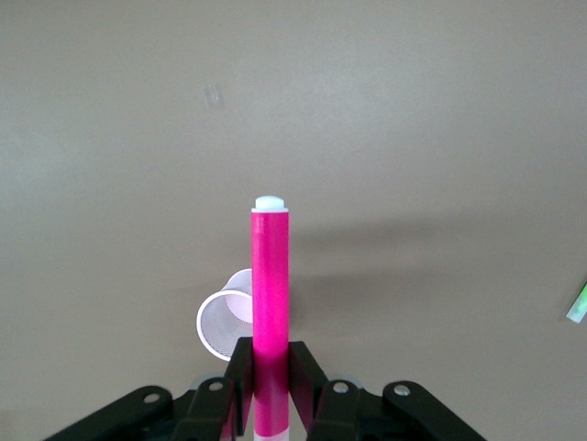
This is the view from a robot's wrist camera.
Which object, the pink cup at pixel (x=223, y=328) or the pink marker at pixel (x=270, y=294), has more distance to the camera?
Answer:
The pink cup.
